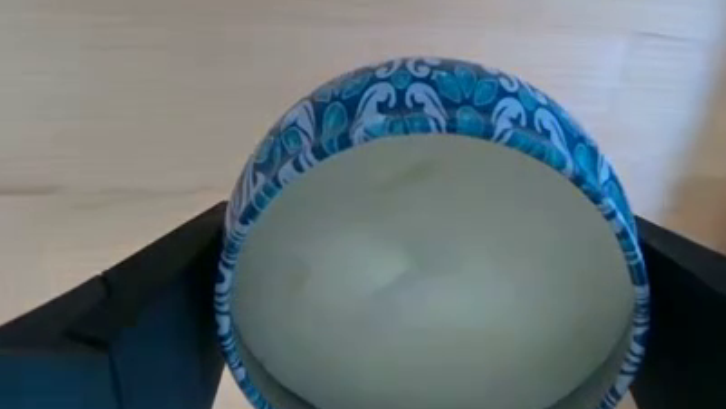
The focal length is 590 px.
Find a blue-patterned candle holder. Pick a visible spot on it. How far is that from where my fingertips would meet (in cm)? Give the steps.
Where the fingertips would meet: at (423, 230), depth ≈ 10.9 cm
Blue-patterned candle holder: at (428, 261), depth ≈ 8.2 cm
Ahead = object depth - fingertip depth = 8.2 - 10.9 = -2.7 cm
Right of the fingertips ≈ -0.2 cm
Down from the fingertips ≈ 0.0 cm
Total distance = √(ahead² + right² + down²) = √((-2.7)² + (-0.2)² + 0.0²) = 2.7 cm
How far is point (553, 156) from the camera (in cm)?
7.2
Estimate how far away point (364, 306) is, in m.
0.09
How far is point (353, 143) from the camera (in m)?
0.07
